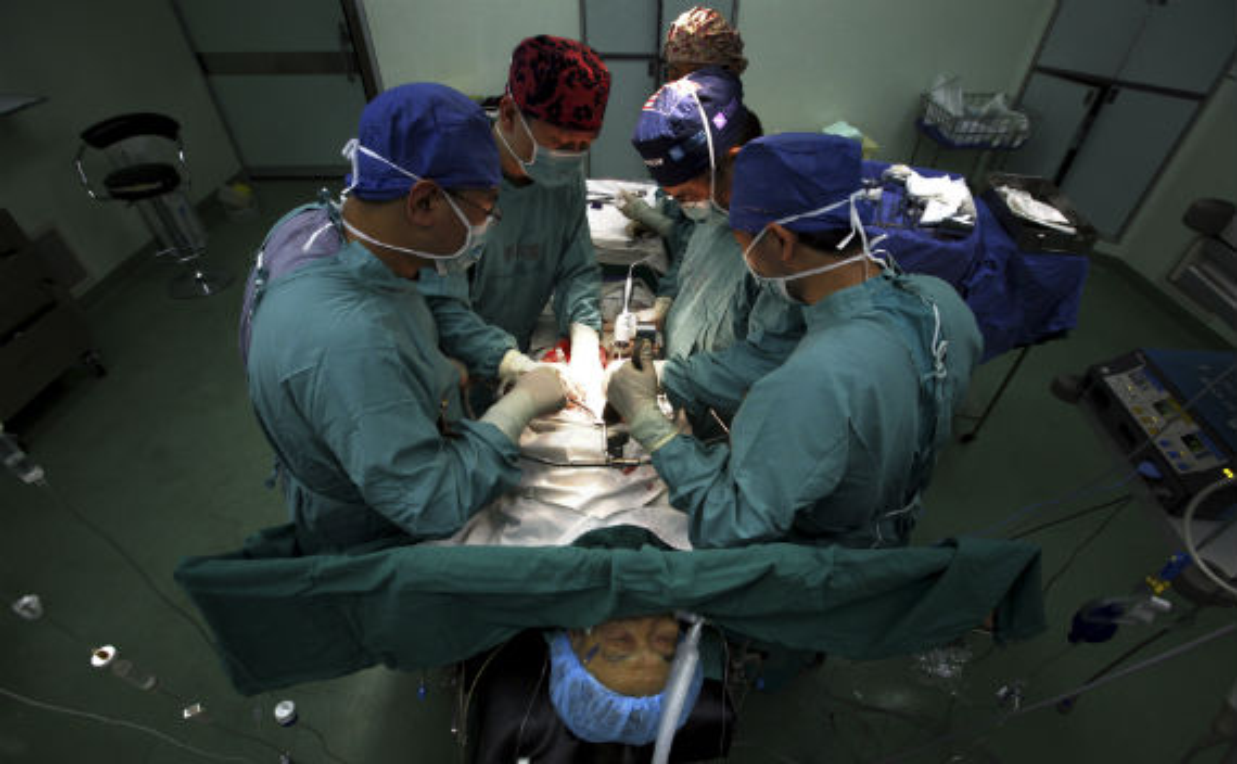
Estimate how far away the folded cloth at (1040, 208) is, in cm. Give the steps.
Endpoints: (996, 192), (1072, 222)
Real size ~ 33.6 cm
Apparent size = sqrt((1072 - 996)**2 + (222 - 192)**2) = 82 px
Focal length ~ 550 px
Depth = focal length * real size / apparent size = 550 * 33.6 / 82 = 225.4 cm
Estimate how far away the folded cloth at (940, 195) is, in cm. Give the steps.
Endpoints: (909, 194), (971, 194)
Real size ~ 25.5 cm
Apparent size = 971 - 909 = 62 px
Depth = focal length * real size / apparent size = 550 * 25.5 / 62 = 226.2 cm
